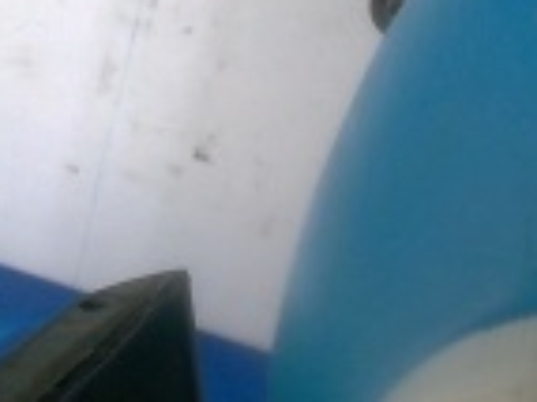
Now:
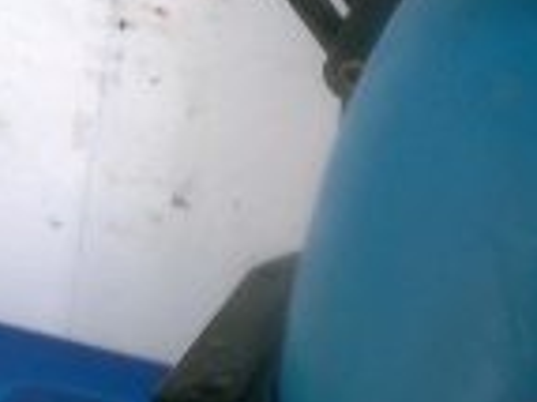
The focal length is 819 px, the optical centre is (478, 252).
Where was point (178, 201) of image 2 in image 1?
[200, 154]
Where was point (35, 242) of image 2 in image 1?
[50, 185]
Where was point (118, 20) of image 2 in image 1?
out of view
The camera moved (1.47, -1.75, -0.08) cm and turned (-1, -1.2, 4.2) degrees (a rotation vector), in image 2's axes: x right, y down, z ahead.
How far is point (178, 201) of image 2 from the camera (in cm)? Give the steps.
In image 1: (200, 154)
Lens distortion: small
With the camera's turn undone = (200, 154) rotated by (1, 1.2, -4.2) degrees = (212, 160)
Disparity in y = 160 - 201 = -41 px
Pixels from centre = 160 - 252 = -92 px
Depth = (focal length · move down - pixels from centre · move ahead) / disparity = (819 · (-1.75) - (-92) · (-0.08)) / (-41) = (-1433.25 - 7.36) / (-41) = -1440.61 / (-41) = 35.1 cm
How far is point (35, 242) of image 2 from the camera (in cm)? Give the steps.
In image 1: (50, 185)
Lens distortion: small
With the camera's turn undone = (50, 185) rotated by (1, 1.2, -4.2) degrees = (67, 202)
Disparity in y = 202 - 242 = -40 px
Pixels from centre = 202 - 252 = -50 px
Depth = (focal length · move down - pixels from centre · move ahead) / disparity = (819 · (-1.75) - (-50) · (-0.08)) / (-40) = (-1433.25 - 4) / (-40) = -1437.25 / (-40) = 35.9 cm
